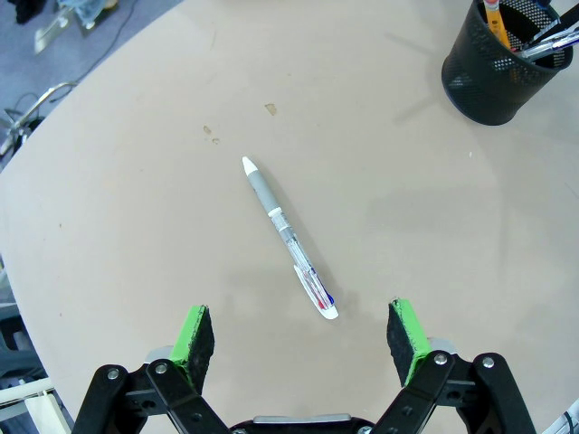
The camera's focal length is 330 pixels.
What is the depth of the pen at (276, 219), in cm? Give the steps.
Actual span: about 14.1 cm
Edge pixels: (242, 159), (333, 318)
Apparent span = sqrt((333 - 242)^2 + (318 - 159)^2) = 183 px
Depth = focal length * actual span / apparent span = 330 * 14.1 / 183 = 25.4 cm
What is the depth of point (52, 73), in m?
1.393
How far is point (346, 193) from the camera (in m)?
0.248
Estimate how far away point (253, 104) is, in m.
0.267
